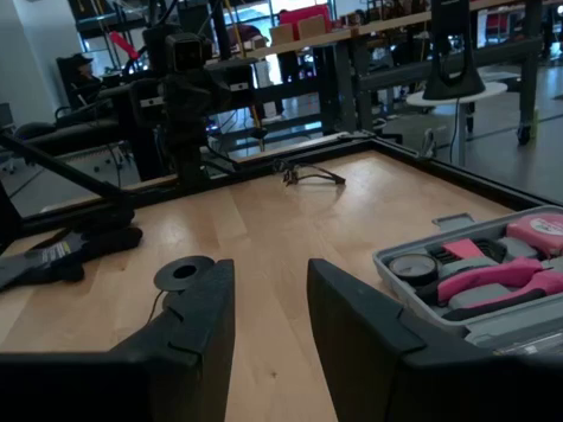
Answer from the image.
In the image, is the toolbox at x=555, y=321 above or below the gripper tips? Below.
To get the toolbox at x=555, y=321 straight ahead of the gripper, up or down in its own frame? Down.
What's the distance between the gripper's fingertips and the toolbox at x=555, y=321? ~26.7 centimeters.
